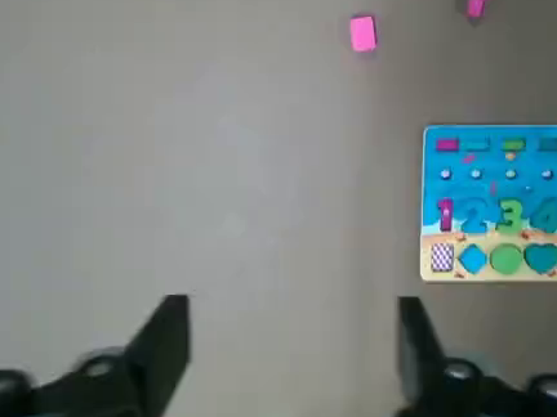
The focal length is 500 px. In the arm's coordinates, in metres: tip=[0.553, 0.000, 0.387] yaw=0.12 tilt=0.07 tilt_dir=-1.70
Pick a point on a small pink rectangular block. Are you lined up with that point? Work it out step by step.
Small pink rectangular block: pixel (364, 30)
Where the gripper would land: (325, 131)
Gap right in the image ≈ 0.040 m
Gap up in the image ≈ 0.104 m
Image right, in the arm's axes = (cos(yaw), sin(yaw)) = (cos(0.12), sin(0.12)) = (0.993, 0.120)
Image up, in the arm's axes = (-sin(yaw), cos(yaw)) = (-0.120, 0.993)
Move = gap right × image right + gap up × image up = 0.040 × (0.993, 0.120) + 0.104 × (-0.120, 0.993) = (0.027, 0.108) m
Target = tip + move = (0.553, 0.000) + (0.027, 0.108) = (0.580, 0.108) m
Distance to move = √(0.027² + 0.108²) = 0.111 m
Lined up (within 0.02 m)? 0.111 ≥ 0.02, so no
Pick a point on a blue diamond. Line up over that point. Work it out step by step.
Blue diamond: pixel (472, 258)
Where the gripper would land: (325, 131)
Gap right in the image ≈ 0.162 m
Gap up in the image ≈ -0.142 m
Image right, in the arm's axes = (cos(yaw), sin(yaw)) = (cos(0.12), sin(0.12)) = (0.993, 0.120)
Image up, in the arm's axes = (-sin(yaw), cos(yaw)) = (-0.120, 0.993)
Move = gap right × image right + gap up × image up = 0.162 × (0.993, 0.120) + (-0.142) × (-0.120, 0.993) = (0.178, -0.122) m
Target = tip + move = (0.553, 0.000) + (0.178, -0.122) = (0.731, -0.122) m
Distance to move = √(0.178² + (-0.122)²) = 0.216 m
Lined up already (within 0.02 m)? 0.216 ≥ 0.02, so no
